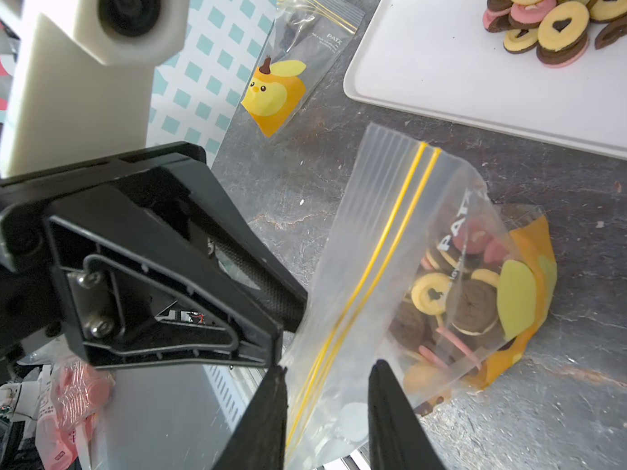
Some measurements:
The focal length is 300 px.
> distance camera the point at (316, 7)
18.3 inches.
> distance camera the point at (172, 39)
4.3 inches.
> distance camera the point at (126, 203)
4.3 inches.
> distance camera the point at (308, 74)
17.7 inches.
